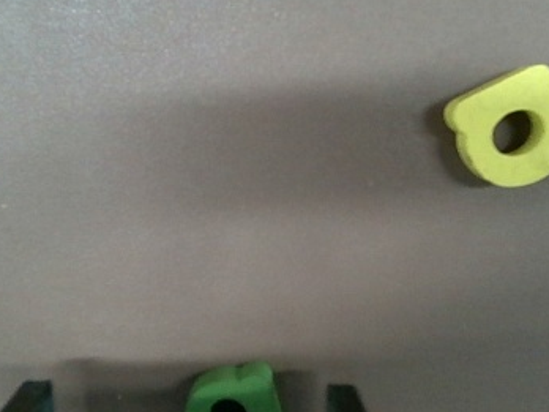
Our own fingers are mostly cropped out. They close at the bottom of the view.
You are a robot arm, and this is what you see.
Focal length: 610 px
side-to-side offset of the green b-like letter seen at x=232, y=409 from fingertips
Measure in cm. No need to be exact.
From here, 1 cm to the right.
